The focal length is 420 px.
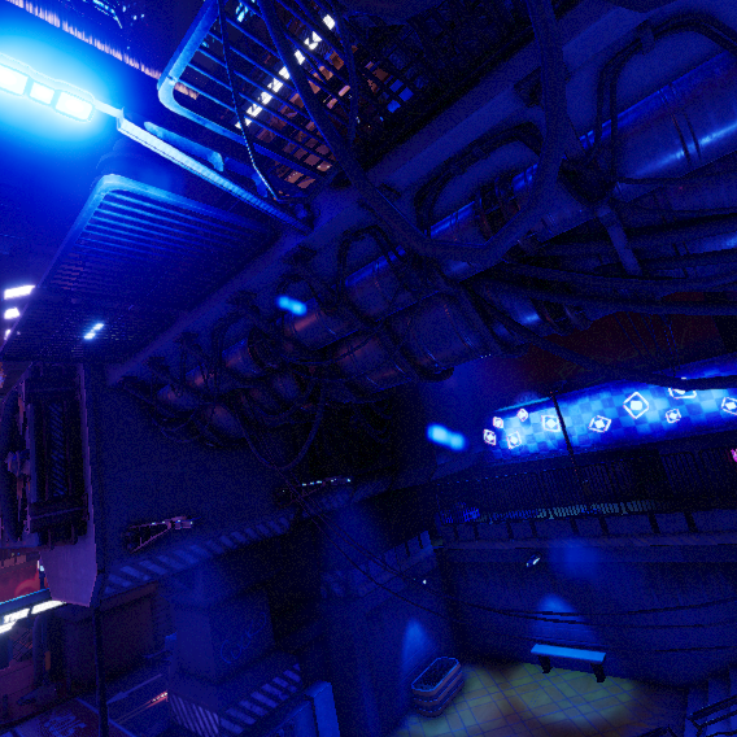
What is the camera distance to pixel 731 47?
3.32 m

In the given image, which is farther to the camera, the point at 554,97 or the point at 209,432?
the point at 209,432

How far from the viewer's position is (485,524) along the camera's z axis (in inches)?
697

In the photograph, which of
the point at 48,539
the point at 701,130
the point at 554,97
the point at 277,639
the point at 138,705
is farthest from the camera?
the point at 138,705

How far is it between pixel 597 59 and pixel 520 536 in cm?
1657

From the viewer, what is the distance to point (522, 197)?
15.6 ft

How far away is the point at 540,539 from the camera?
1628 centimetres

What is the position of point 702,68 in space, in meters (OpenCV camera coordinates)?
(3.04, -2.74, 3.82)

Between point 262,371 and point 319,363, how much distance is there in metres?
2.73

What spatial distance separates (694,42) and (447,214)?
2.90 metres

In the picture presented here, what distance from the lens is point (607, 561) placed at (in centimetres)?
1477

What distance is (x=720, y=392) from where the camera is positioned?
17.9 m

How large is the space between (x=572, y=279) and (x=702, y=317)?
733 inches

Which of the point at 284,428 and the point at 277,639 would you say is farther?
the point at 277,639

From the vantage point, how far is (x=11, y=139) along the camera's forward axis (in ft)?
219

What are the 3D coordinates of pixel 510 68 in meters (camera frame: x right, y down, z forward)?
(1.29, -2.74, 3.77)

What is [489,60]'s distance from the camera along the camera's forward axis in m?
3.79

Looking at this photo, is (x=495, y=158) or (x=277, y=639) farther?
(x=277, y=639)

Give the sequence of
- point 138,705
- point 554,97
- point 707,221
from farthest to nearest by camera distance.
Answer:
point 138,705 > point 707,221 > point 554,97

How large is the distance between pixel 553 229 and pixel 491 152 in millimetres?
1136

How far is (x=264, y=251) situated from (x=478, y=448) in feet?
67.0

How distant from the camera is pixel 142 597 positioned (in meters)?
26.3

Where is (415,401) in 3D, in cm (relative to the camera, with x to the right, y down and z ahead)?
(234, 163, 2083)
